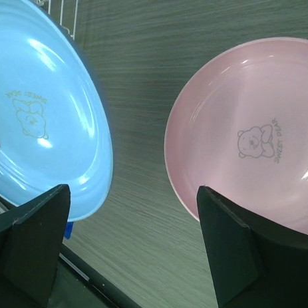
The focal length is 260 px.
- How far away is the blue plate at pixel (16,106) from the hand's fingertips, in millimetres? Number only.
= 144
- In the direction the gripper is pointing, how far off is the pink plate at pixel (263,139), in millimetres? Number only.
= 103
- In which lateral direction, left or right, does the pink plate at pixel (263,139) sit relative to the gripper?
= right
